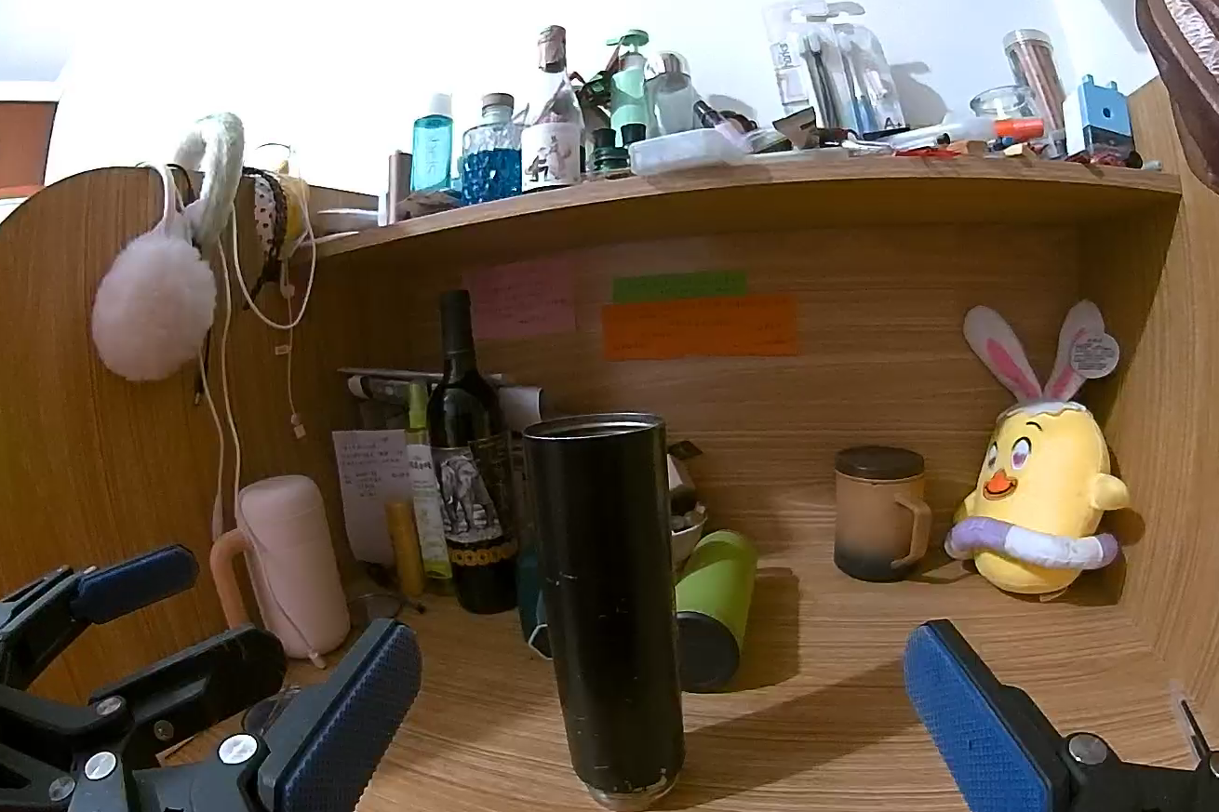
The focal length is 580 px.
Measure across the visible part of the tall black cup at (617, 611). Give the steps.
True span ≈ 5.9 cm
Edges: (546, 618), (673, 606)
Span in pixels = √((673 - 546)² + (618 - 606)²) = 128 px
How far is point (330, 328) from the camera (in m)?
0.534
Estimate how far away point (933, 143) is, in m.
0.322
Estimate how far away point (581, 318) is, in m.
0.630
